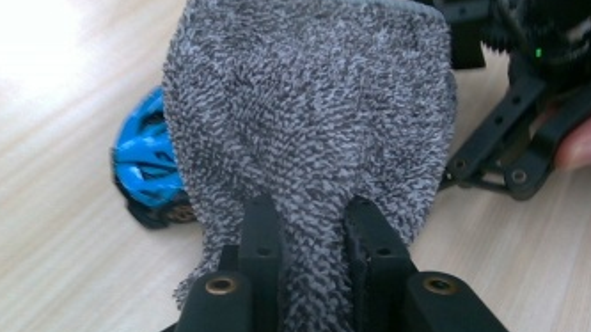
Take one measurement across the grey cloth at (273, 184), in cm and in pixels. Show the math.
Physical size ≈ 7.1 cm
Edges: (182, 173), (430, 205)
Size in pixels = √((430 − 182)² + (205 − 173)²) = 250 px
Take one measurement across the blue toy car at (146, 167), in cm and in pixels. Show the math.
Physical size ≈ 5.8 cm
Edges: (132, 112), (161, 226)
Size in pixels = √((161 − 132)² + (226 − 112)²) = 118 px
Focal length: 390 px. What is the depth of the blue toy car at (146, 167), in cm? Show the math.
Depth = focal length × physical size ÷ size in pixels = 390 × 5.8 ÷ 118 = 19.2 cm
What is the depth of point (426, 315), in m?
0.06
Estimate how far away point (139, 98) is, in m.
0.22
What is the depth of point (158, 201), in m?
0.17
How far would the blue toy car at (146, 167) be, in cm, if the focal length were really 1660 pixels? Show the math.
Depth = focal length × physical size ÷ size in pixels = 1660 × 5.8 ÷ 118 = 81.6 cm
